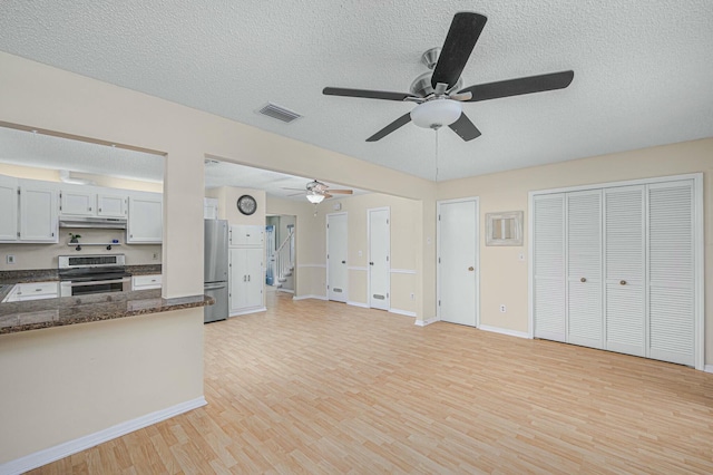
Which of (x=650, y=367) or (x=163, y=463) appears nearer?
(x=163, y=463)

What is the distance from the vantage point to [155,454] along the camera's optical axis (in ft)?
6.53

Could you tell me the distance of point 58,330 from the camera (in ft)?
6.60

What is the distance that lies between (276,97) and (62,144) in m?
2.93

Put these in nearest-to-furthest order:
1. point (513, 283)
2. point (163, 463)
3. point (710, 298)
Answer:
1. point (163, 463)
2. point (710, 298)
3. point (513, 283)

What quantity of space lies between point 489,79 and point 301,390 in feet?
9.93

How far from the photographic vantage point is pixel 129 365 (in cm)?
225

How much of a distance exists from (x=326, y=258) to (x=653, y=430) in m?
6.35

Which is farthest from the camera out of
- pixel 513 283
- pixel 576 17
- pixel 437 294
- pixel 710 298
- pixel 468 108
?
pixel 437 294

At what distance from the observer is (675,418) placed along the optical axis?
7.85 ft

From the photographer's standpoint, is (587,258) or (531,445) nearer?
(531,445)

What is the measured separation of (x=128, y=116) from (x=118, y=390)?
2.01 metres

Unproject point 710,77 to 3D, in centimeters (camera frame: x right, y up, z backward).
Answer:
(243, 110, -207)

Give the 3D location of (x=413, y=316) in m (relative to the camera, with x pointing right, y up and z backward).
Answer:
(1.12, -1.53, -5.89)

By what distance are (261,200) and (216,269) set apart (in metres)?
1.72

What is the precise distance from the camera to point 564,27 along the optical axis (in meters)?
1.59

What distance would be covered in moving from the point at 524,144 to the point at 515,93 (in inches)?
81.8

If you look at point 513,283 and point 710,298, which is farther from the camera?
point 513,283

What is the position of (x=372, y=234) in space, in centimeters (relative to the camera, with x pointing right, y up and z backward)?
(36, 6, -676)

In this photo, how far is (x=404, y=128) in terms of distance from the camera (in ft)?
9.68

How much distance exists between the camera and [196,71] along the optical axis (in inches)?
79.9

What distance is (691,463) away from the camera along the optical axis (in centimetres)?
191

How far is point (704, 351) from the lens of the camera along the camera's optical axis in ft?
10.8
